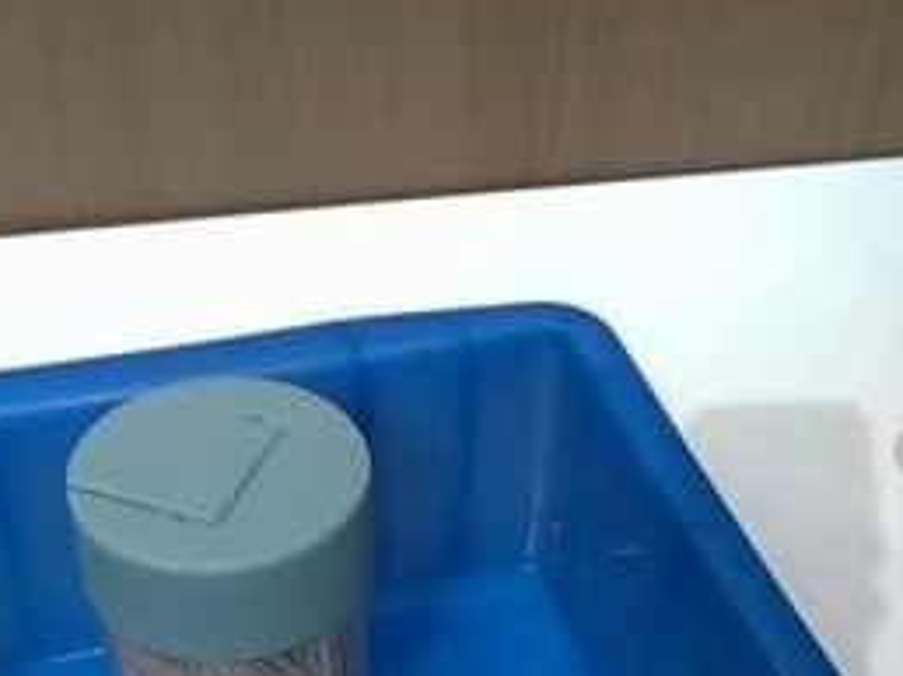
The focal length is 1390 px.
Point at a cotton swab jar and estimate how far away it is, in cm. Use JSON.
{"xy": [222, 495], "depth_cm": 21.3}
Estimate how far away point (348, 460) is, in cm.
22.4
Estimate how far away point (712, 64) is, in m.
0.462
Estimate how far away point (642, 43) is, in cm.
44.9
